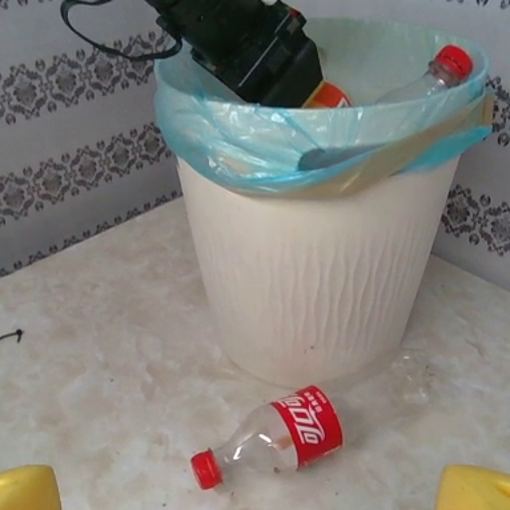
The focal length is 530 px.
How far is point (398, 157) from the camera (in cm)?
35.7
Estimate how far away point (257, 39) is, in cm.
35.7
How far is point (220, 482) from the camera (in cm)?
43.4
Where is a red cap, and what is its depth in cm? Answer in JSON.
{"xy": [208, 474], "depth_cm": 42.9}
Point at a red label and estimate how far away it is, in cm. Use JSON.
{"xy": [308, 414], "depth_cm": 44.5}
